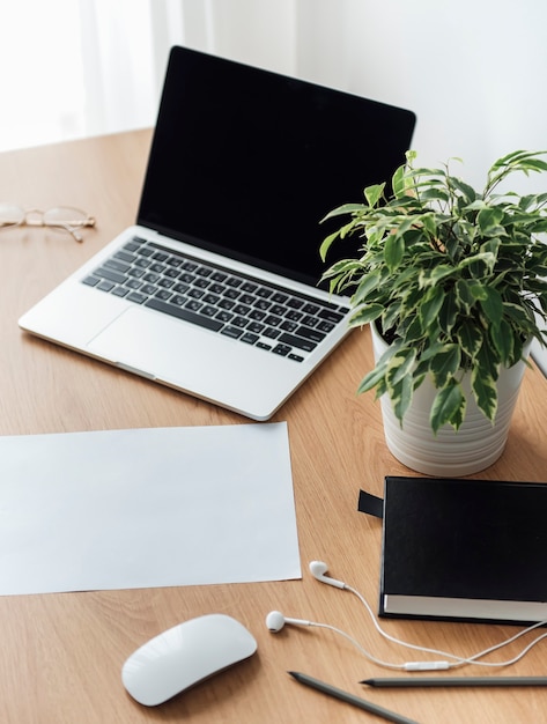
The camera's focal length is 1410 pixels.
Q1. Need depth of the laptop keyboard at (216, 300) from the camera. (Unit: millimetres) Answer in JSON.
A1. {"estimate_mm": 1440}

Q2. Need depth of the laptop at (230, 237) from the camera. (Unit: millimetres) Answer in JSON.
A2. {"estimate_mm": 1496}

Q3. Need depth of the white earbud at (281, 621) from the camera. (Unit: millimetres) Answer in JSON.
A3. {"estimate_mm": 1153}

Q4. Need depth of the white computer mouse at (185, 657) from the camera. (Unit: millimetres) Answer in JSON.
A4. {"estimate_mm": 1118}

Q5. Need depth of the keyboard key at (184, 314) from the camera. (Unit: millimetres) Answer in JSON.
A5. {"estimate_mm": 1428}

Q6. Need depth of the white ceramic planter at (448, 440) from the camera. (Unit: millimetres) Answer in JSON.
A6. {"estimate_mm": 1226}

